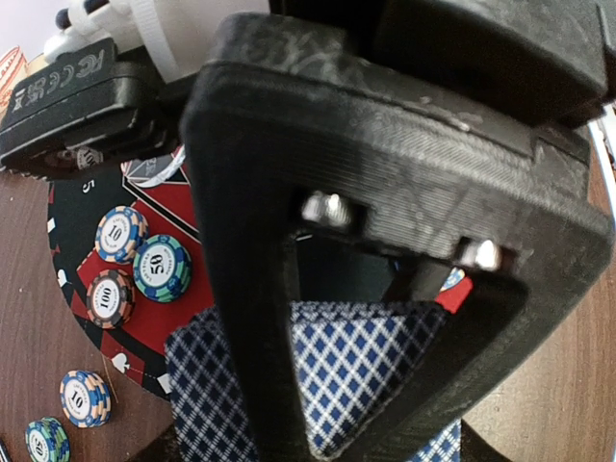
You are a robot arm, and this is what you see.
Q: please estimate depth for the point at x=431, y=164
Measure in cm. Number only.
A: 3.2
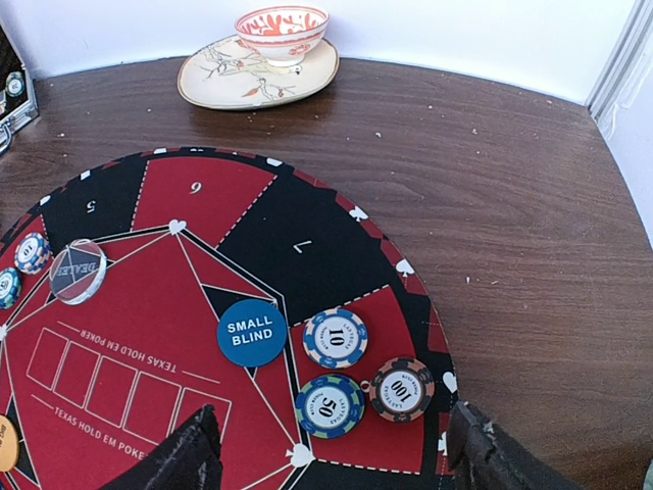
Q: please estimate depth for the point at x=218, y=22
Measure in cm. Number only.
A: 41.2
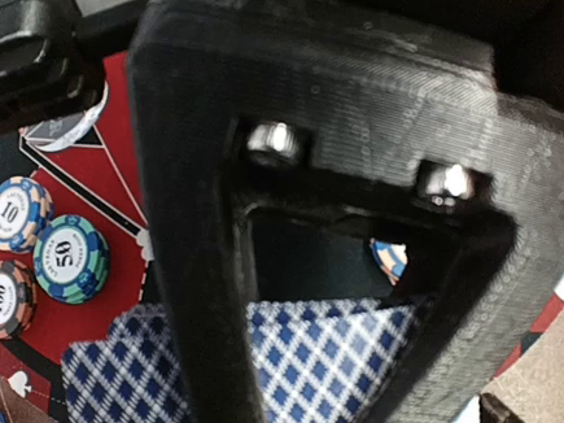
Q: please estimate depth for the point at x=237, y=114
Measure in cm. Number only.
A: 4.5
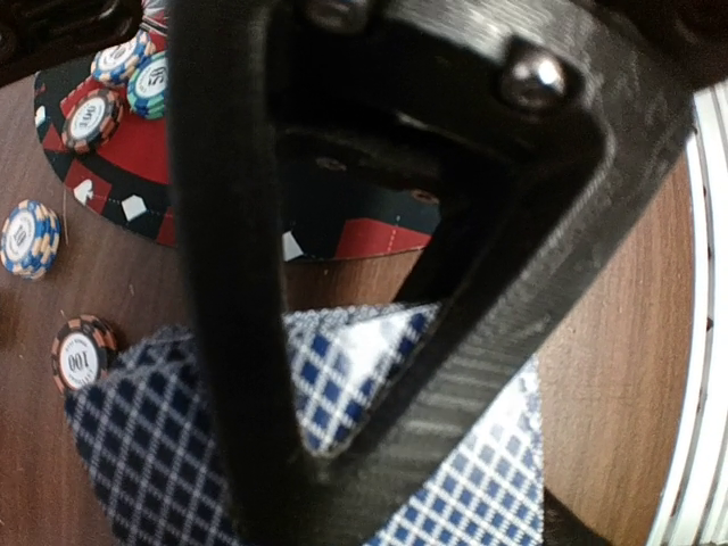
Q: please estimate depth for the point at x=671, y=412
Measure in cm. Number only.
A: 14.6
